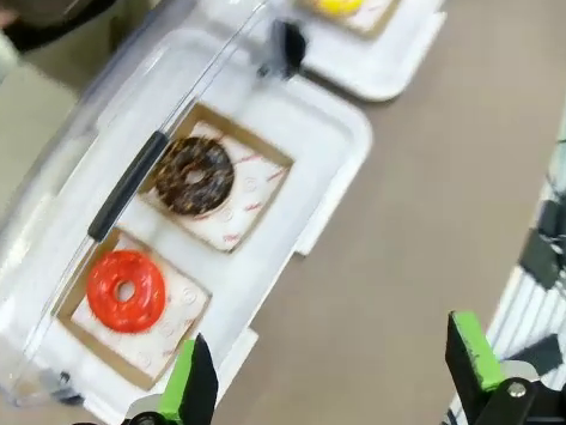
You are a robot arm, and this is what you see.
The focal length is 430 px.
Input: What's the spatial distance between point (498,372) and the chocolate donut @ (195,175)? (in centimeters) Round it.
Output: 41 centimeters.
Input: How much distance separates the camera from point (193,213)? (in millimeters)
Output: 469 millimeters.
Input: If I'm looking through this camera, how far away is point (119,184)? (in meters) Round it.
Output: 0.29 meters.
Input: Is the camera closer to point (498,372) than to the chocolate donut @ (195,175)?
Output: Yes.
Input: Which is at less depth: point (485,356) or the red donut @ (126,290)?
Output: Point (485,356).
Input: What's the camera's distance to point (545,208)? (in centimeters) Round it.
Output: 66 centimeters.
